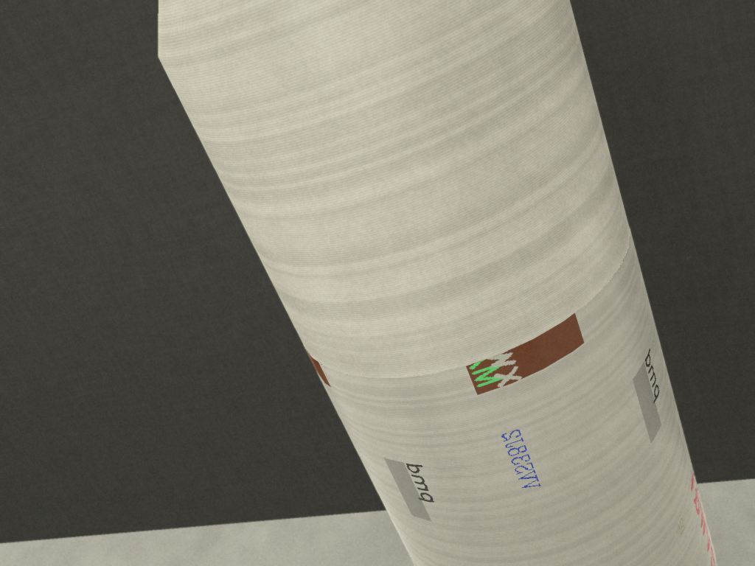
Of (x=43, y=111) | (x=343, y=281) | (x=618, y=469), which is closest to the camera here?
(x=343, y=281)

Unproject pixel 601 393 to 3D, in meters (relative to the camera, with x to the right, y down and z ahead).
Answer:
(0.051, 0.025, 0.182)

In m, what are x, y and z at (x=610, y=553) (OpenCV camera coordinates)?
(0.058, 0.067, 0.198)

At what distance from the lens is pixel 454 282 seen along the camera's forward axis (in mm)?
161

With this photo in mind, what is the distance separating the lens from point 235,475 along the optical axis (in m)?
0.602

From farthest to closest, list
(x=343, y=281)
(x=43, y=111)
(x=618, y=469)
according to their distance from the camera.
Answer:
1. (x=43, y=111)
2. (x=618, y=469)
3. (x=343, y=281)

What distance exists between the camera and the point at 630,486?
0.194 meters

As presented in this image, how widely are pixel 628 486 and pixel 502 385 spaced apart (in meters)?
0.048

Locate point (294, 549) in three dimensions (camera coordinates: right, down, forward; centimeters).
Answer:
(-3.8, 12.4, 37.3)

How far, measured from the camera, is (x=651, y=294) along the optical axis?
0.436 meters

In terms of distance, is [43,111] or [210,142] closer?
[210,142]

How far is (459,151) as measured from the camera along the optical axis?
0.150 metres

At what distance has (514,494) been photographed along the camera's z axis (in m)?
0.187

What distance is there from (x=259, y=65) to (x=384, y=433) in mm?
91

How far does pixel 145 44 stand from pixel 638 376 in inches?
13.30

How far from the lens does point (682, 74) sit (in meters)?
0.371

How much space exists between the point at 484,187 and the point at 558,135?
0.066 ft

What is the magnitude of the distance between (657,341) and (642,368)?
16 mm

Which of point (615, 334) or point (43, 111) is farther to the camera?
point (43, 111)

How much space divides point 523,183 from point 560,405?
52mm

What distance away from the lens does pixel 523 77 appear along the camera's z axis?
151 mm

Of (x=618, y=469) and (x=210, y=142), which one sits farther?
(x=618, y=469)

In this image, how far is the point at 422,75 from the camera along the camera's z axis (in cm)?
14.3
